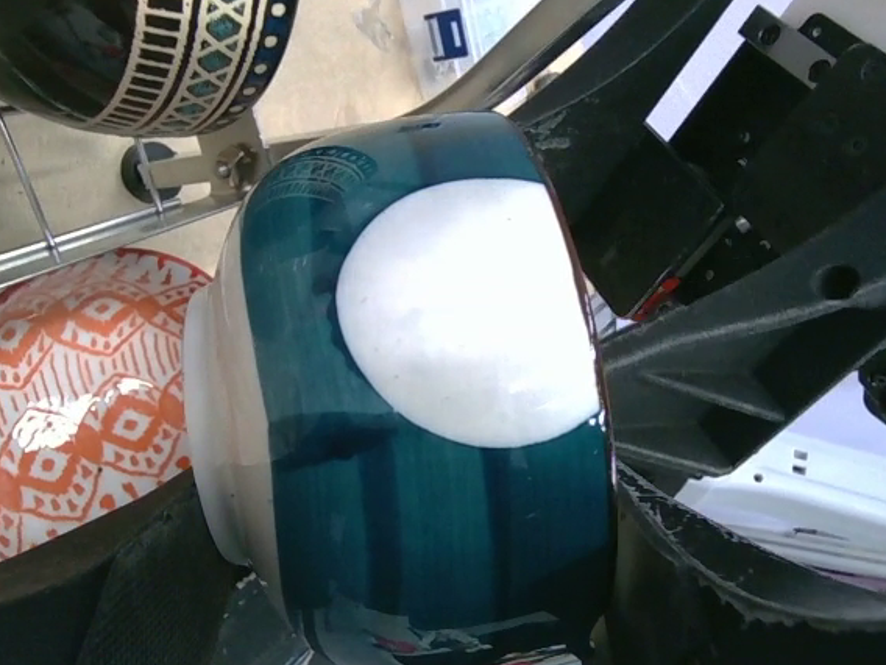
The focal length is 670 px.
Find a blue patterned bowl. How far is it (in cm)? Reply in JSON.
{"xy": [398, 414], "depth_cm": 9.5}
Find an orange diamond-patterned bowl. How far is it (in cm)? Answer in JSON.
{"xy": [44, 419], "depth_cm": 22.7}
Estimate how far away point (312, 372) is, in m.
0.097
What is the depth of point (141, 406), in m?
0.252
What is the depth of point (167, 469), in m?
0.256
